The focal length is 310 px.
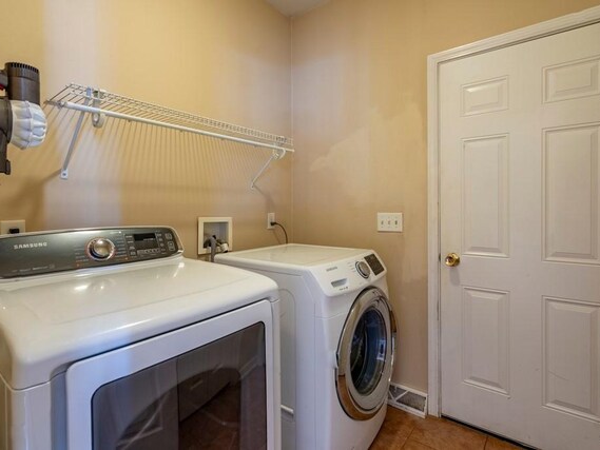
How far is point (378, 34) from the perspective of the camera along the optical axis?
197cm

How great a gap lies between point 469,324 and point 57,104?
2.10 metres

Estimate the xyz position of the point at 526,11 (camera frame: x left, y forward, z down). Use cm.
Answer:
(-111, 149, -104)

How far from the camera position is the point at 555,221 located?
4.76ft

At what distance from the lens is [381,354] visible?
1.62 metres

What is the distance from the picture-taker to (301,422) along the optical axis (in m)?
1.30

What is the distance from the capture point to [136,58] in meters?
1.48

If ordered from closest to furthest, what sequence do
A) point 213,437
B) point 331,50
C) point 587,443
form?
point 213,437 < point 587,443 < point 331,50

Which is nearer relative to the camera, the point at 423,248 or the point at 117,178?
the point at 117,178

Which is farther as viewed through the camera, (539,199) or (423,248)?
(423,248)

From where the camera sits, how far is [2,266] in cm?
92

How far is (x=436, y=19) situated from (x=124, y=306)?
207 centimetres

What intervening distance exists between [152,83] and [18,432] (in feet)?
4.83

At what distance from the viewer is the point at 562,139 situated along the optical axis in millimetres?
1423

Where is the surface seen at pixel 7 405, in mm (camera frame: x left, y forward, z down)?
(508, 543, 314)

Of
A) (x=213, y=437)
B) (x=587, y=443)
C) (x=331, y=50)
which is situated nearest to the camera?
(x=213, y=437)

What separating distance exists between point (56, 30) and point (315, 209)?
164cm

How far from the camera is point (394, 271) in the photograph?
1.93m

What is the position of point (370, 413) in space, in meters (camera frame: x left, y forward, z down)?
(-0.33, 1.45, 0.89)

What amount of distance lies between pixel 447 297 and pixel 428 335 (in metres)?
0.25

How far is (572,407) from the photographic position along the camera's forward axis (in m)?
1.44

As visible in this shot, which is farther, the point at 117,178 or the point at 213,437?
the point at 117,178

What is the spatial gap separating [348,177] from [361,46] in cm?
86
